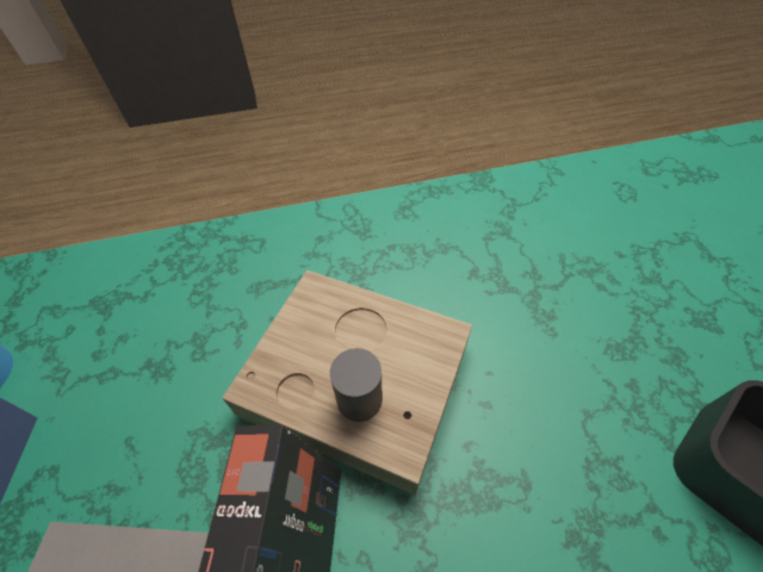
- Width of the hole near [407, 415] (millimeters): 6
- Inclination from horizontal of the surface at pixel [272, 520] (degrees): 75
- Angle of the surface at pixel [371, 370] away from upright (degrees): 90
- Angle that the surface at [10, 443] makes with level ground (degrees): 90
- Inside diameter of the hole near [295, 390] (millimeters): 27
